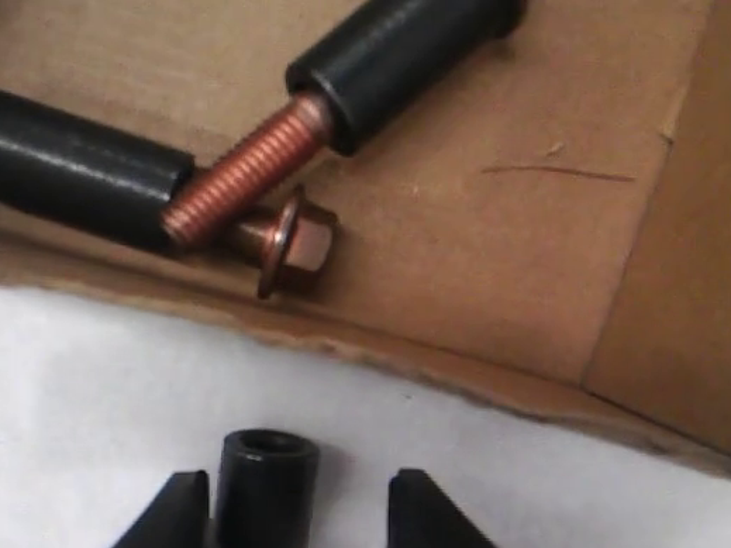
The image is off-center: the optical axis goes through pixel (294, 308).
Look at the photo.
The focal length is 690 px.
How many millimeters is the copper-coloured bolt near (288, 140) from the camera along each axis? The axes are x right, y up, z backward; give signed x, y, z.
-2, 28, -117
